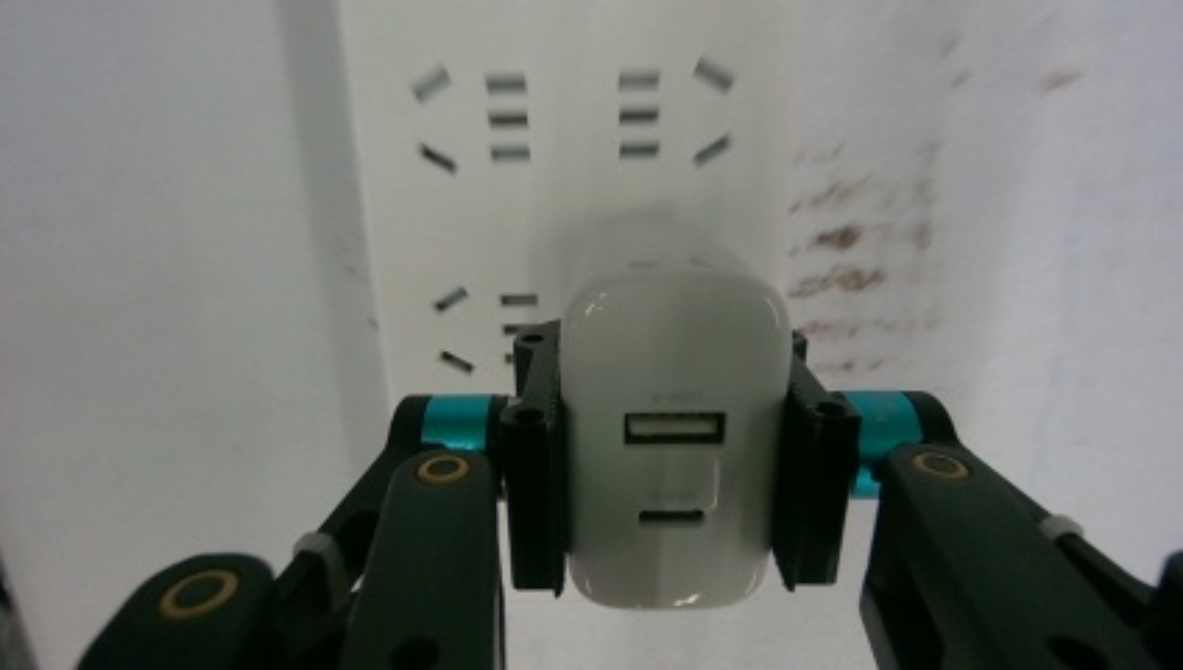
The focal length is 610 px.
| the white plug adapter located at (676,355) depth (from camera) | 8 cm |
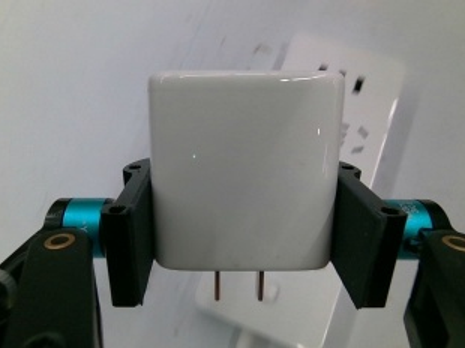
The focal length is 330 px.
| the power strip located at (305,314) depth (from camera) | 20 cm |
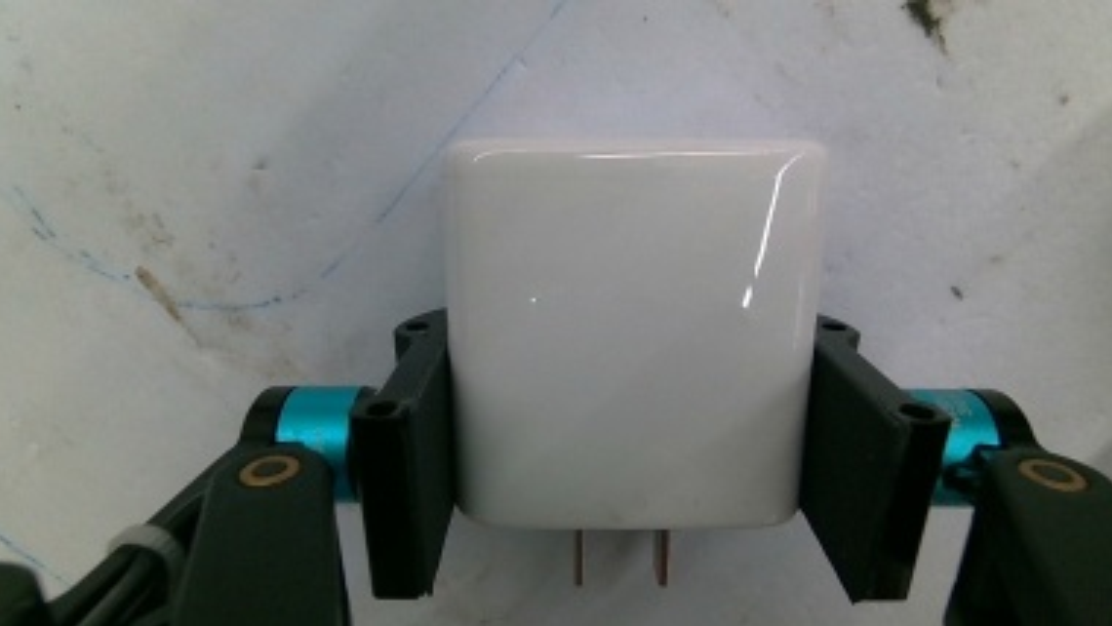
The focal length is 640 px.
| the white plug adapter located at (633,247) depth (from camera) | 7 cm |
